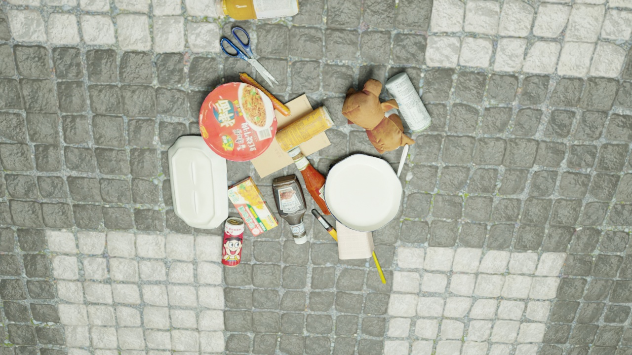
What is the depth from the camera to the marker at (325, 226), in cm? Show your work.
Edges: (312, 209), (337, 239)
Actual span across the line of sight: about 11.1 cm
Span in the image = sqrt((337 - 312)^2 + (239 - 209)^2) = 39 px
Focal length: about 450 px
Distance from the camera = focal length * actual span / span in the image = 450 * 11.1 / 39 = 128.1 cm
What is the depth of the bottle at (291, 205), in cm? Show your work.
Edges: (284, 175), (299, 244)
Actual span across the line of sight: about 19.2 cm
Span in the image = sqrt((299 - 284)^2 + (244 - 175)^2) = 71 px
Distance from the camera = focal length * actual span / span in the image = 450 * 19.2 / 71 = 121.7 cm
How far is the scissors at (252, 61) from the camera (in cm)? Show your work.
Edges: (223, 36), (273, 86)
Actual span across the line of sight: about 17.5 cm
Span in the image = sqrt((273 - 223)^2 + (86 - 36)^2) = 71 px
Distance from the camera = focal length * actual span / span in the image = 450 * 17.5 / 71 = 110.9 cm
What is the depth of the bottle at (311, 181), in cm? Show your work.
Edges: (294, 147), (330, 214)
Actual span across the line of sight: about 20.1 cm
Span in the image = sqrt((330 - 294)^2 + (214 - 147)^2) = 76 px
Distance from the camera = focal length * actual span / span in the image = 450 * 20.1 / 76 = 119.0 cm
